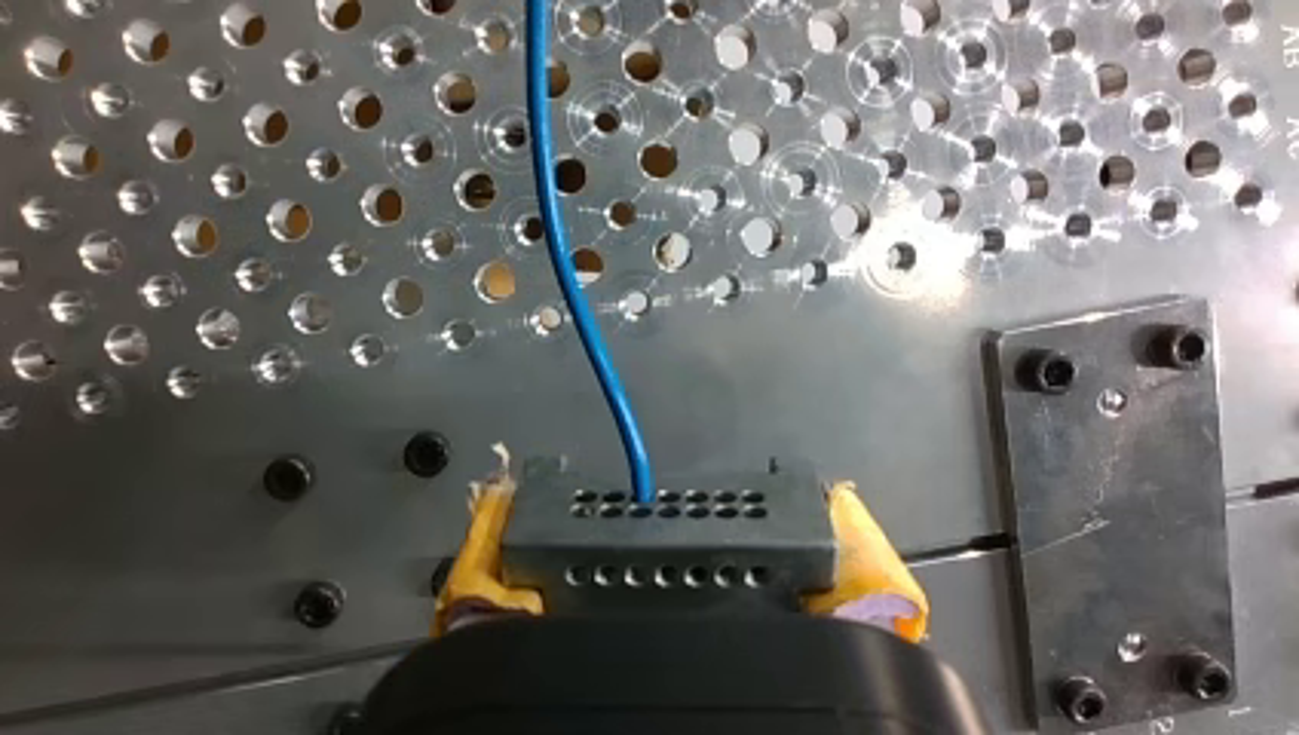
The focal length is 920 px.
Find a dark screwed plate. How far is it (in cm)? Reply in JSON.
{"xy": [1110, 519], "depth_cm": 21.4}
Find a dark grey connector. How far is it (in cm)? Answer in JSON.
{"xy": [666, 531], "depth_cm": 11.2}
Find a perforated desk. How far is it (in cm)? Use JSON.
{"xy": [185, 231], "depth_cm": 19.6}
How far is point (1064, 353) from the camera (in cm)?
20.3
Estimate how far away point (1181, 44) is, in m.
0.20
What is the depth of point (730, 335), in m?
0.21
